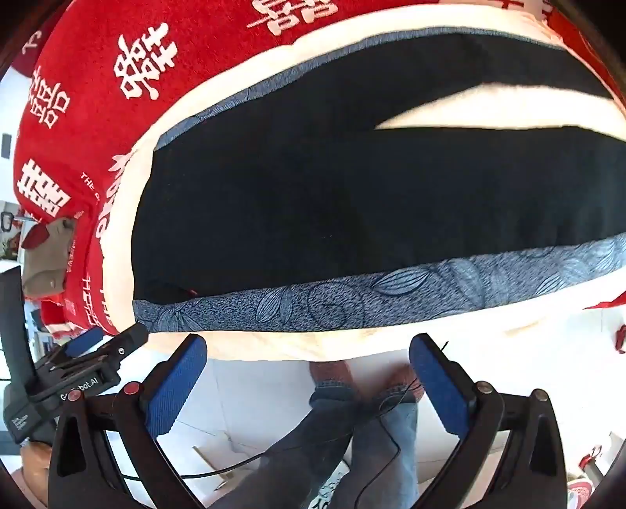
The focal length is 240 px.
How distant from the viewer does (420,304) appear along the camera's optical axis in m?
0.192

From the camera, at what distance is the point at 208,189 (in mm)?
301

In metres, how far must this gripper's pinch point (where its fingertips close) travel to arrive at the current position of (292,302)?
0.106

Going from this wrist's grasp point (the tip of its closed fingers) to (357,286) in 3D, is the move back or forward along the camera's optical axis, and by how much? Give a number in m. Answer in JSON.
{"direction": "forward", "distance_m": 0.084}

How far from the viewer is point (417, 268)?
0.192 metres

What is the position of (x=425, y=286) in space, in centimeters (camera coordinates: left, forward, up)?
(-10.2, 18.9, -1.9)

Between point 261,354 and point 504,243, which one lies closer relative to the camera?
point 504,243

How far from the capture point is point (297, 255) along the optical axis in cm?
23.7

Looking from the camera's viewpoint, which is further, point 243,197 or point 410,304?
point 243,197

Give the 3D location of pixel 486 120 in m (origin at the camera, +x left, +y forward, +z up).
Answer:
(-0.200, 0.173, 0.160)

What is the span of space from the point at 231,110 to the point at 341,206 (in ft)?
0.883

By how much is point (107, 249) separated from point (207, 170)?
1.243 feet

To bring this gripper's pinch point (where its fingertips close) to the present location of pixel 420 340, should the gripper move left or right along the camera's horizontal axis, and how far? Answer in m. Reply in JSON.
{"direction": "right", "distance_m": 0.057}

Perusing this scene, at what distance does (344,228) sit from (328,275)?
0.152 ft

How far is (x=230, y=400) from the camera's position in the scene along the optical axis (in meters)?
0.780

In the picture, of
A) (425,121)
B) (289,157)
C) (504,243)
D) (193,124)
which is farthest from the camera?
(193,124)

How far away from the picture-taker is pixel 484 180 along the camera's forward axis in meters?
0.170

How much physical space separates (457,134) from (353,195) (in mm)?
136

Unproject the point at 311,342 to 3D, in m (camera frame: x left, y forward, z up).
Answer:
(-0.005, 0.228, -0.076)

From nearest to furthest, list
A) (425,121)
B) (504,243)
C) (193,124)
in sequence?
(504,243), (425,121), (193,124)

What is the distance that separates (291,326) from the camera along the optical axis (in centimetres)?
23.2

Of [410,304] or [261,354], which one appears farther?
[261,354]

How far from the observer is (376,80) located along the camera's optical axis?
22.5 cm

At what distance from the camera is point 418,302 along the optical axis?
19.2 centimetres

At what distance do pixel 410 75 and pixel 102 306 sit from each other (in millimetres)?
729

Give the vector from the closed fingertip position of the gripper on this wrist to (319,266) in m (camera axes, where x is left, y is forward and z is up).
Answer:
(-0.011, 0.099, 0.035)

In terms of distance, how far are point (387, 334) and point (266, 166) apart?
8.97 inches
